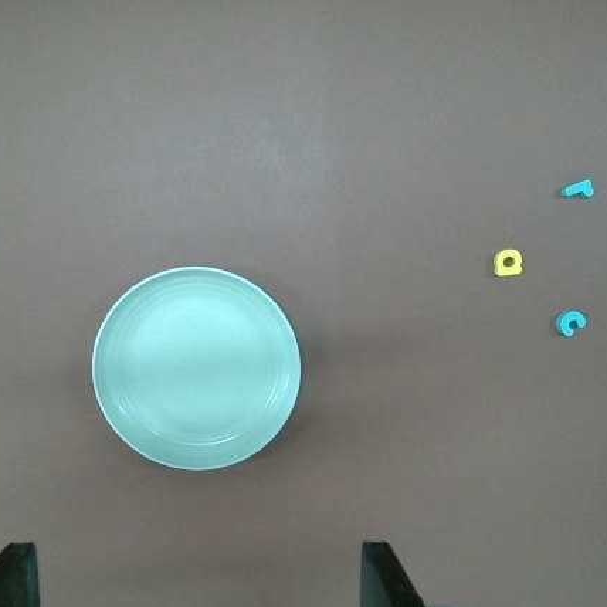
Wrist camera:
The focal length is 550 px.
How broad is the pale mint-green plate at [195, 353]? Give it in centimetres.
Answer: Probably around 19.5 centimetres.
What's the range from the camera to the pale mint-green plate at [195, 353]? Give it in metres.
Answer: Roughly 0.538 metres from the viewpoint.
